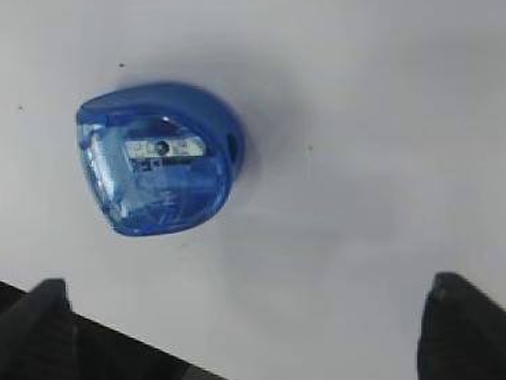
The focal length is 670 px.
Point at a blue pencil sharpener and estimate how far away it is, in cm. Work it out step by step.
Position in the image: (160, 145)
Edges: (85, 173), (244, 141)
Size in the image = √((244 − 85)² + (173 − 141)²) = 162 px
Real size ≈ 4.1 cm
Depth = focal length × real size / size in the image = 670 × 4.1 / 162 = 17.0 cm
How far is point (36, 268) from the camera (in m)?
0.208
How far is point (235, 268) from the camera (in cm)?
19.3
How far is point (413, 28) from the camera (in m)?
0.156
